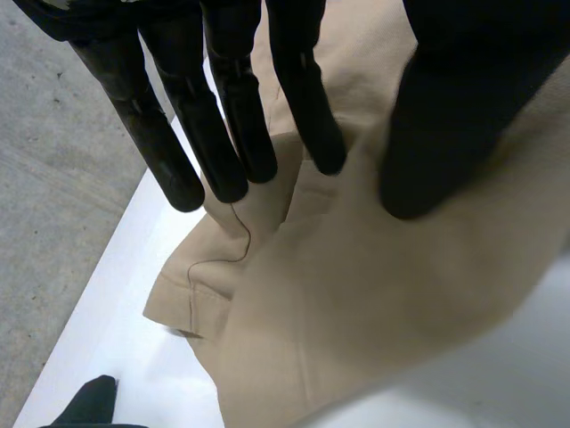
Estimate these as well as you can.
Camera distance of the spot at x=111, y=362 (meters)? Its depth is about 0.295 meters.
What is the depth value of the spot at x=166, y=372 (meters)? About 0.229 meters.
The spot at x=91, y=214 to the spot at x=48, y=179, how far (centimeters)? Straight line: 7.1 centimeters.
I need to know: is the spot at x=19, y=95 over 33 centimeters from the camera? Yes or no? Yes
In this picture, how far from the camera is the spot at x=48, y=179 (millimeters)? 479 millimeters or so.
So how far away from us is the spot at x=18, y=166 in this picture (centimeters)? Estimated at 45.7 centimeters.
